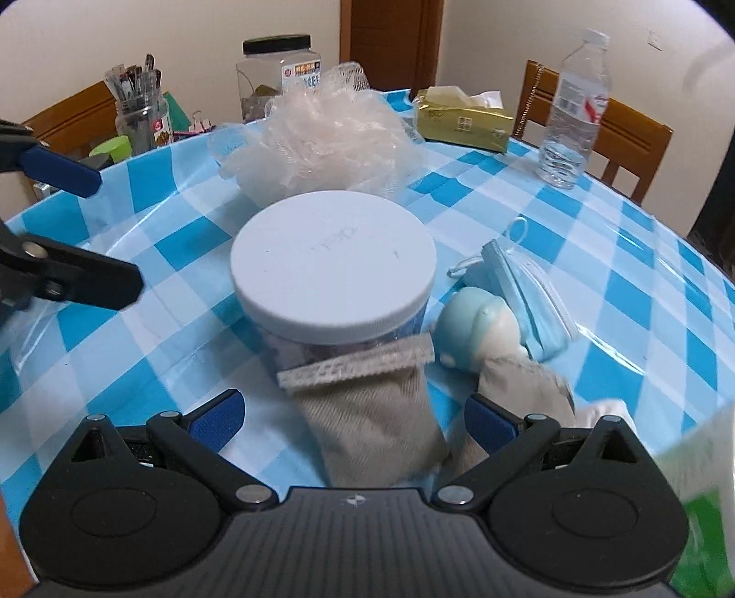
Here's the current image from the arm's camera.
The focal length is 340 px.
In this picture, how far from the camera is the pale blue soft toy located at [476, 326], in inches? 6.5 inches, roughly.
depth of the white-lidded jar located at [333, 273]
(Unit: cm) Roughly 14.2 centimeters.
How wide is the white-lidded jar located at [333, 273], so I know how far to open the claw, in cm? The white-lidded jar located at [333, 273]: about 9.1 centimeters.
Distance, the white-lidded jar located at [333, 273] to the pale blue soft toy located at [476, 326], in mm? Best guess: 76 millimeters.
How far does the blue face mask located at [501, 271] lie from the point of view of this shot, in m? The depth is 0.201 meters.
